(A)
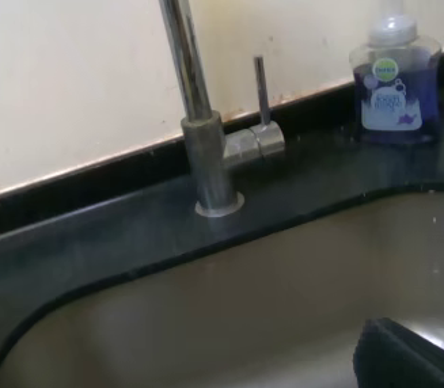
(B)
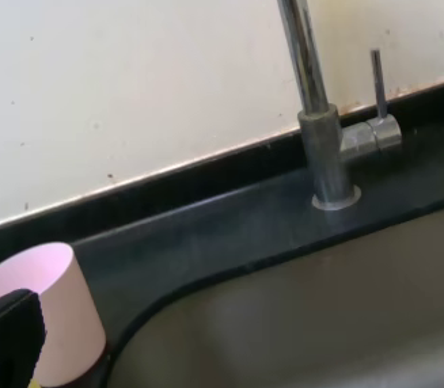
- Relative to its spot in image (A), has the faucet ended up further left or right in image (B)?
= right
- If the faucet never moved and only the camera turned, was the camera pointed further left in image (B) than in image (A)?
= yes
